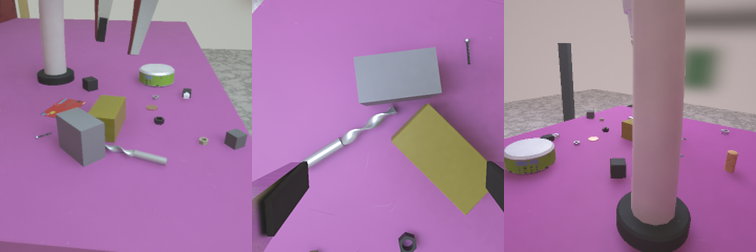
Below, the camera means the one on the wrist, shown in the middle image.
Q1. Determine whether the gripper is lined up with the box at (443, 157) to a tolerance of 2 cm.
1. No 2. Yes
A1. 1

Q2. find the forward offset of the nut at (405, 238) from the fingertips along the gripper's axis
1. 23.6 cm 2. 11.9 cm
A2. 2

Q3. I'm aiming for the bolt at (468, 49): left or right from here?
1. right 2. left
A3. 1

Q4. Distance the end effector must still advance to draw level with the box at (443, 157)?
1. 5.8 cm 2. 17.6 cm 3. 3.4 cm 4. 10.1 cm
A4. 4

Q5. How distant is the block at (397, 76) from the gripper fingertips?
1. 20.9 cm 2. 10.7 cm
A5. 2

